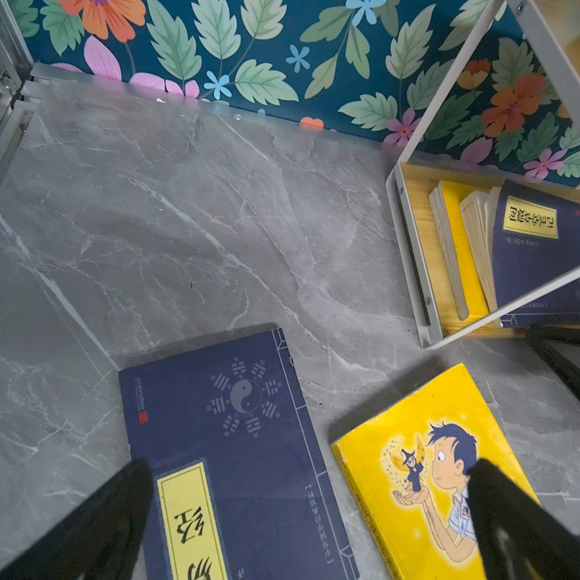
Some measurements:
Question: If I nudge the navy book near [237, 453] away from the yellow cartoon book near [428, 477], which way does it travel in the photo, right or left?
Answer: left

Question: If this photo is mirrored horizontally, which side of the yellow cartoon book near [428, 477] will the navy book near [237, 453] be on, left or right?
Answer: right

